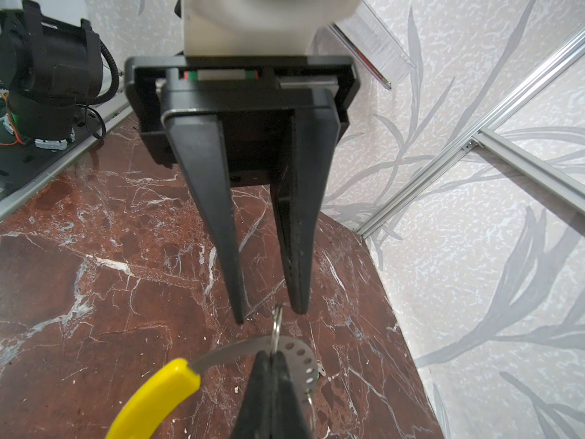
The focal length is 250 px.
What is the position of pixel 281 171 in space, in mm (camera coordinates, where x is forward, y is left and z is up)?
(126, 6, 23)

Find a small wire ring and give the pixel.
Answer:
(277, 323)

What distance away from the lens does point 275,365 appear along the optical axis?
0.266 ft

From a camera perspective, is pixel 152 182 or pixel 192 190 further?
pixel 152 182

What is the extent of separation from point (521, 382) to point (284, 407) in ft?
1.923

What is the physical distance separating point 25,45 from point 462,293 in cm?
79.1

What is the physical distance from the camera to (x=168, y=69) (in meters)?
0.097

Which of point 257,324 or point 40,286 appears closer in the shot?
point 40,286

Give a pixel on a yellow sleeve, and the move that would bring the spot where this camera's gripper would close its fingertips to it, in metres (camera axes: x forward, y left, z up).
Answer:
(160, 395), offset (0.000, 0.042, -0.015)

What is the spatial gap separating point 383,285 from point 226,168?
2.364ft

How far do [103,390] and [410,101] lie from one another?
77.0 centimetres

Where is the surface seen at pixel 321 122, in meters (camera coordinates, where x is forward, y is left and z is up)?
(0.106, -0.011, 0.038)

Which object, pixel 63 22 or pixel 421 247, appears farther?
pixel 421 247

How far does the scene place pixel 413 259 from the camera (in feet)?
2.309

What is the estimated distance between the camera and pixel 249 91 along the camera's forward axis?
0.102 metres

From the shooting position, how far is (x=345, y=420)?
350 mm

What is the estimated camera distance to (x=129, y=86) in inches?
3.62

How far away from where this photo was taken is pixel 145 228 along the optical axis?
330mm

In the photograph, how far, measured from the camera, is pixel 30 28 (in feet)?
0.705
